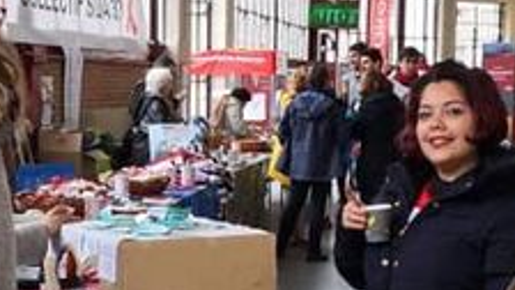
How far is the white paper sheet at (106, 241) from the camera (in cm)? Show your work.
Edge pixels: (60, 241), (265, 234)
Real size ≈ 41.4 cm
Size in the image = √((265 − 60)² + (241 − 234)²) = 205 px
Focal length ≈ 1330 px
Depth = focal length × real size / size in the image = 1330 × 41.4 / 205 = 268.6 cm
